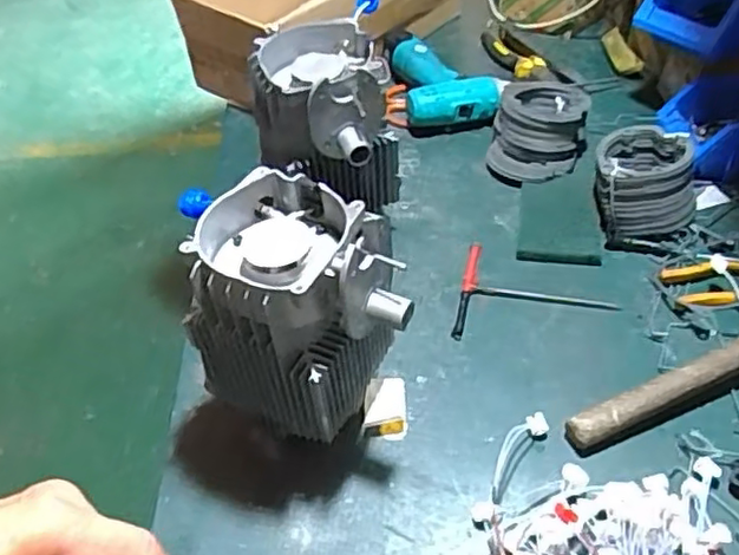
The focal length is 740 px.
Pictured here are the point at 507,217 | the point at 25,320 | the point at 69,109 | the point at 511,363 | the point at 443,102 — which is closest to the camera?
the point at 511,363

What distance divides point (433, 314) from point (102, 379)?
1164mm

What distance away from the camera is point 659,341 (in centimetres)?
69.3

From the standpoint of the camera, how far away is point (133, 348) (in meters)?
1.72

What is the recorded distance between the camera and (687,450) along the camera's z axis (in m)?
0.60

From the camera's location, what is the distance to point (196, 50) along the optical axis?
1.01 metres

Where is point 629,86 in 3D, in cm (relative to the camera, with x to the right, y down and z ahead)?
(36.3, -26.5, 101.9)

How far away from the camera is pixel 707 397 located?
64.3 centimetres

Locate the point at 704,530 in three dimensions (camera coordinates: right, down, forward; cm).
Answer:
(24.8, 18.8, 53.5)

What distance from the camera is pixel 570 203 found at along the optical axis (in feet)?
2.71

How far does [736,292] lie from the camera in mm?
708

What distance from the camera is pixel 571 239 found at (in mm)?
786

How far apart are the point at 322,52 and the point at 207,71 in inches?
12.60

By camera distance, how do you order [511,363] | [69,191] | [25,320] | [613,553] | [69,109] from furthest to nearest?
[69,109]
[69,191]
[25,320]
[511,363]
[613,553]

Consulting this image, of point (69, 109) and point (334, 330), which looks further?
point (69, 109)

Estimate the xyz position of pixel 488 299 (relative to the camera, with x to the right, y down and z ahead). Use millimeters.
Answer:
(121, 22, 749)

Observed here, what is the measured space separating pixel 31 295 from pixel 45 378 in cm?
25.8

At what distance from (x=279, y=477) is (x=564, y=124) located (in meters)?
0.51

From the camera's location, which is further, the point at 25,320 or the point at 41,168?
the point at 41,168

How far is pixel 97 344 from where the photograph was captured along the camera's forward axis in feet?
5.74

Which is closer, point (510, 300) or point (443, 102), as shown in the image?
point (510, 300)

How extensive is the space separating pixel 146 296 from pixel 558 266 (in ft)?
4.12

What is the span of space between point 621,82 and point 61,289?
1423mm
